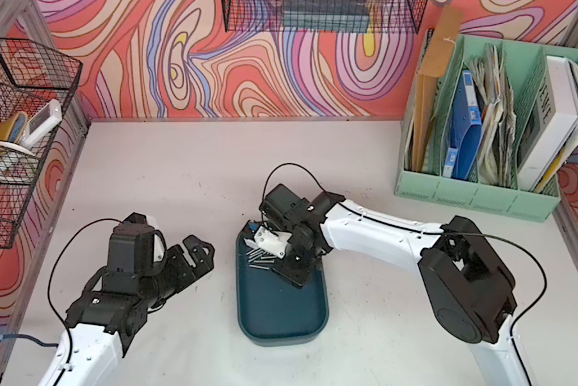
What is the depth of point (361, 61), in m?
1.145
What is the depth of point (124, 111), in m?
1.247
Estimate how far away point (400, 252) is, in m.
0.591
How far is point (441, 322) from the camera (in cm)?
58.2
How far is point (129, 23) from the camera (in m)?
1.054
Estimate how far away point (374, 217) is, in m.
0.650
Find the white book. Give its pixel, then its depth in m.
(569, 106), 0.884 m
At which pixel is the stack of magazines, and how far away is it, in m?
(498, 143), 0.944 m
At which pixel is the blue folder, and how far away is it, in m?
(469, 125), 0.919 m
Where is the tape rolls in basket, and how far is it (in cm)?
(20, 131), 77.0 cm
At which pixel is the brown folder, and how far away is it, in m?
(440, 50), 0.879 m
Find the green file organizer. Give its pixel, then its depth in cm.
(470, 124), 91.9 cm
